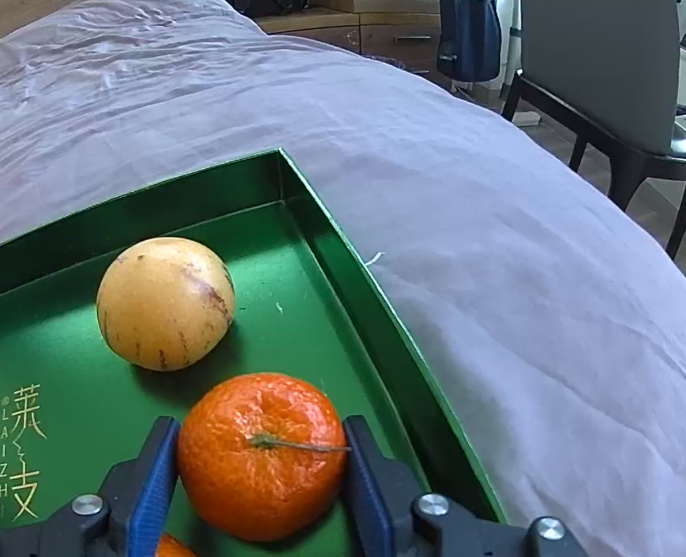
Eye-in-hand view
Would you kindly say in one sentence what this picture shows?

The picture shows a gripper positioned around an orange citrus fruit in a green tray on a bed.

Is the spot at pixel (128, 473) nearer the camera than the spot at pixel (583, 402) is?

yes

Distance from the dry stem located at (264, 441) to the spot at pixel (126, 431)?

The direct distance between the spot at pixel (126, 431) and the dry stem located at (264, 441) works out to 6.9cm.

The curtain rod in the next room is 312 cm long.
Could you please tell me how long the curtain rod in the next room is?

312 cm

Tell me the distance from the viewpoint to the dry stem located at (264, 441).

The distance between the lens and the dry stem located at (264, 441) is 9.4cm.

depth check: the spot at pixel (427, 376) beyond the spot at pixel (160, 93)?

no

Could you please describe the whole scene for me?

A green tray with gold lettering rests on a bed covered with a pale lavender-grey sheet, and it holds a round yellow fruit with dark streaks and an orange citrus fruit between two gripper fingers. Part of another orange item shows at the bottom edge. In the background there are a grey chair with dark legs and some wooden drawers.

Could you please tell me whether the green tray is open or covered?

The green tray is open at the top.

